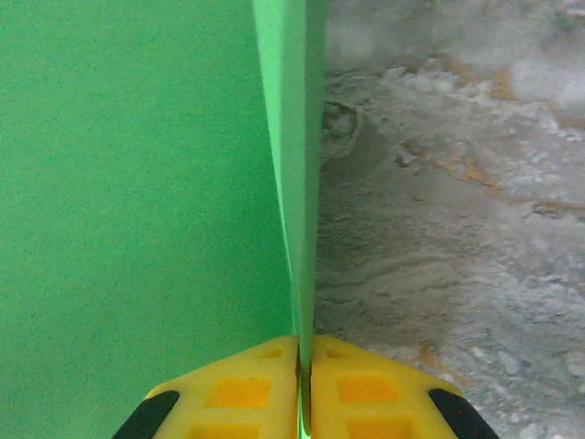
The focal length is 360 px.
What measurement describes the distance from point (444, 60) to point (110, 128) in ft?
0.322

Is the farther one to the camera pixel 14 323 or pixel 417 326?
pixel 14 323

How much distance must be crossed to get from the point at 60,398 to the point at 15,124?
0.340ft

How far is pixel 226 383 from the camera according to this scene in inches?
2.74

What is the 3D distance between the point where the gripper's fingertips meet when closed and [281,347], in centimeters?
1.4

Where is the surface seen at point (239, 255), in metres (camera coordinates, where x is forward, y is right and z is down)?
(0.115, -0.018, 0.011)

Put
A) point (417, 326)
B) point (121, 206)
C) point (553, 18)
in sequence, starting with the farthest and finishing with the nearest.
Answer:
1. point (121, 206)
2. point (417, 326)
3. point (553, 18)

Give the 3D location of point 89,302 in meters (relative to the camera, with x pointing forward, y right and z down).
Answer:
(0.127, -0.074, 0.029)

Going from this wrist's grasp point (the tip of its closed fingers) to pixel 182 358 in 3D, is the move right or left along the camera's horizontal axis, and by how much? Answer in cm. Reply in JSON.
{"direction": "left", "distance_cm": 4.2}

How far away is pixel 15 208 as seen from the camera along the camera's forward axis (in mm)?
122

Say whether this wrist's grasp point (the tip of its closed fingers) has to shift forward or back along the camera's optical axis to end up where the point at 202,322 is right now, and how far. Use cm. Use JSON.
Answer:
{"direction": "forward", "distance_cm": 2.9}

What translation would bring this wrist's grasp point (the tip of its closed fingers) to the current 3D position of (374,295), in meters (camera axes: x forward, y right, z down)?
(0.008, 0.020, -0.014)

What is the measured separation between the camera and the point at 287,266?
0.373 feet

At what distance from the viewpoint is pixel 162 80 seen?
0.107 meters

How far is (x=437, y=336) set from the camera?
9.2cm

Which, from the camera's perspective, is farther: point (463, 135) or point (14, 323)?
point (14, 323)

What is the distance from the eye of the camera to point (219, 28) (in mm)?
102

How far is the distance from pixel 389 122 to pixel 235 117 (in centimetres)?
4.5

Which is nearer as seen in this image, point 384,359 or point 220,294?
point 384,359

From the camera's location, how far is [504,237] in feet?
0.265

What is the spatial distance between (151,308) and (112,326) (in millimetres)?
18

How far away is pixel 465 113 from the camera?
0.082 meters

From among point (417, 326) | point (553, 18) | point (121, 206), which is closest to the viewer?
point (553, 18)

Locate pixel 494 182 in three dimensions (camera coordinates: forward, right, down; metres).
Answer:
(0.081, 0.045, -0.008)

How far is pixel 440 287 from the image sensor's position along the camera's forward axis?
0.297 ft

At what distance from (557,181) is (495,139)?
0.015 m
